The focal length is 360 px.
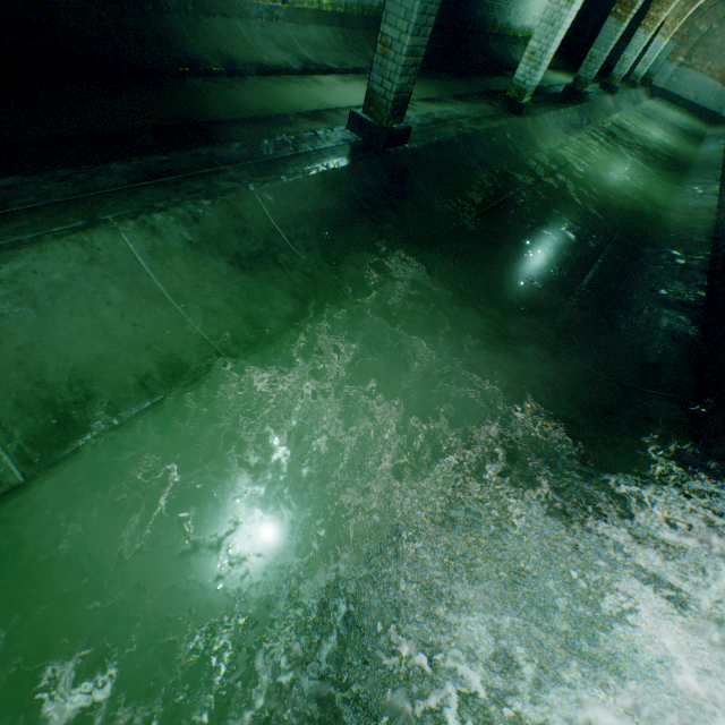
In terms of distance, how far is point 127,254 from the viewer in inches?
105

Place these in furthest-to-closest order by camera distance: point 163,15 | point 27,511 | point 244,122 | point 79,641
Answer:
point 163,15
point 244,122
point 27,511
point 79,641

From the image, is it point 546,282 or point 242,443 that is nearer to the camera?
point 242,443

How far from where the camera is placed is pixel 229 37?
6.77 m

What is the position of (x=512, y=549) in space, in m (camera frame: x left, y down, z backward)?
(-0.92, 1.15, -2.23)

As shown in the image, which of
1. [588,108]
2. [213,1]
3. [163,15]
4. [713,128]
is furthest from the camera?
[713,128]

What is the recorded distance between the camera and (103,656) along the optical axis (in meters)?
1.64

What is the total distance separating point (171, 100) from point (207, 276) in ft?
13.4

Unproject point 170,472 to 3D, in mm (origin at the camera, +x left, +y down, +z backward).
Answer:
(1152, 663, -2176)

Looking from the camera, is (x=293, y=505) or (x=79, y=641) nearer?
(x=79, y=641)

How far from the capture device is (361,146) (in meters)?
4.71

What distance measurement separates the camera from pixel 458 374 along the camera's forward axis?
330 cm

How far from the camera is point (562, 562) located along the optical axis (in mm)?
2189

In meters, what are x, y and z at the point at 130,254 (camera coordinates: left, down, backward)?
(1.72, -0.80, -2.69)

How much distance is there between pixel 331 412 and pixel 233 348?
87 cm

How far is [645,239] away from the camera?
6164 mm

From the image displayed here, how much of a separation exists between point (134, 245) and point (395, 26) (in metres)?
3.78

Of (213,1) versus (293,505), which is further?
(213,1)

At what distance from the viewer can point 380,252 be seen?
12.9 feet

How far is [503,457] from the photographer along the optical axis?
8.83 ft

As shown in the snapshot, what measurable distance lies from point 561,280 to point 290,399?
13.5 ft

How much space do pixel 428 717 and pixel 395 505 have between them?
39.7 inches

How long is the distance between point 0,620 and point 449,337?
3.46 meters
